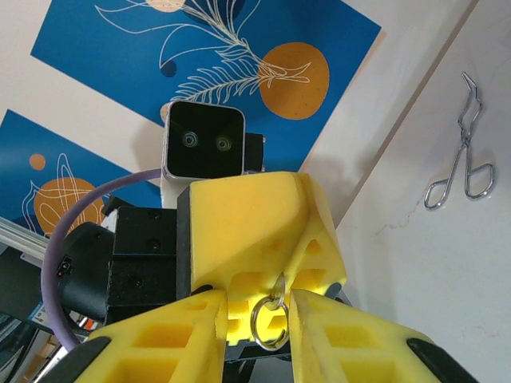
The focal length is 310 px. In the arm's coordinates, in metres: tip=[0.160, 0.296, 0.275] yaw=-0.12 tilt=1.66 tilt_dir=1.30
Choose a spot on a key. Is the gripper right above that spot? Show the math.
Key: at (279, 287)
Where the gripper would land: (258, 303)
Error right in the image ≈ 0.007 m
Error up in the image ≈ 0.002 m
Image right, in the arm's axes = (cos(yaw), sin(yaw)) = (cos(-0.12), sin(-0.12)) = (0.993, -0.120)
Image up, in the arm's axes = (-sin(yaw), cos(yaw)) = (0.120, 0.993)
Move = error right × image right + error up × image up = 0.007 × (0.993, -0.120) + 0.002 × (0.120, 0.993) = (0.007, 0.001) m
Goal = tip + move = (0.160, 0.296) + (0.007, 0.001) = (0.167, 0.297) m
Length of the move = √(0.007² + 0.001²) = 0.007 m
Lined up (within 0.02 m)? 0.007 < 0.02, so yes
